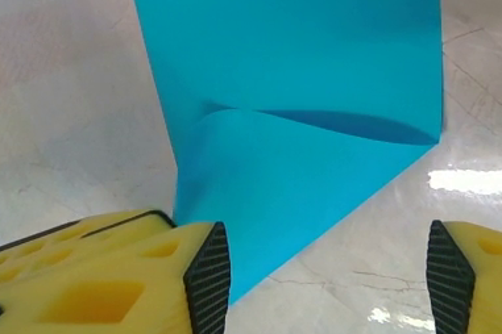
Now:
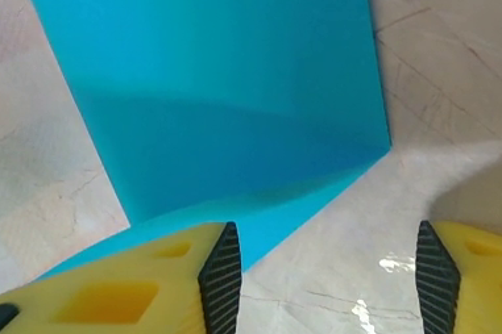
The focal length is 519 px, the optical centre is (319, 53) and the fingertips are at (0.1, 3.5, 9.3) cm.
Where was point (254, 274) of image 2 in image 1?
[303, 257]
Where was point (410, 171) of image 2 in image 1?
[456, 156]
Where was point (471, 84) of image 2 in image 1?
out of view
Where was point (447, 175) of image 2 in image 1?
[486, 158]
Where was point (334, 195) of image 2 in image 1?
[388, 179]
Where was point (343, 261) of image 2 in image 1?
[390, 240]
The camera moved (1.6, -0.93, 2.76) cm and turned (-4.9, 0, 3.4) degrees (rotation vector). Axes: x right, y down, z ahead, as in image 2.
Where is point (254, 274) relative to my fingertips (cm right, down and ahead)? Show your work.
Same point in image 1: (303, 257)
Lens distortion: small
With the camera's turn undone = (303, 257) rotated by (4.9, 0, -3.4) degrees = (314, 208)
Parallax in y = 208 − 274 = -66 px
Pixels from centre = 208 − 53 = 155 px
Depth = (focal length × move down − pixels from centre × move ahead) / parallax = (519 × (-0.93) − 155 × 2.76) / (-66) = (-482.67 − 427.8) / (-66) = -910.47 / (-66) = 13.8 cm
Right of the camera = (x − centre x) × depth / focal length = (254 − 319) × 13.8 / 519 = -1.7 cm
Down from the camera = (y − centre y) × depth / focal length = (274 − 53) × 13.8 / 519 = 5.9 cm
Offset = (right, down, depth) − fingertips = (-1.7, 5.9, 13.8) − (0.1, 3.5, 9.3) = (-1.8, 2.4, 4.5) cm
Between the fingers? no
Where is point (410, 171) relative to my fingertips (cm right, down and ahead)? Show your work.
Same point in image 1: (456, 156)
Lens distortion: small
With the camera's turn undone = (456, 156) rotated by (4.9, 0, -3.4) degrees = (459, 102)
Parallax in y = 102 − 171 = -69 px
Pixels from centre = 102 − 53 = 49 px
Depth = (focal length × move down − pixels from centre × move ahead) / parallax = (519 × (-0.93) − 49 × 2.76) / (-69) = (-482.67 − 135.24) / (-69) = -617.91 / (-69) = 9.0 cm
Right of the camera = (x − centre x) × depth / focal length = (410 − 319) × 9.0 / 519 = 1.6 cm
Down from the camera = (y − centre y) × depth / focal length = (171 − 53) × 9.0 / 519 = 2.0 cm
Offset = (right, down, depth) − fingertips = (1.6, 2.0, 9.0) − (0.1, 3.5, 9.3) = (1.5, -1.5, -0.3) cm
Between the fingers? maybe
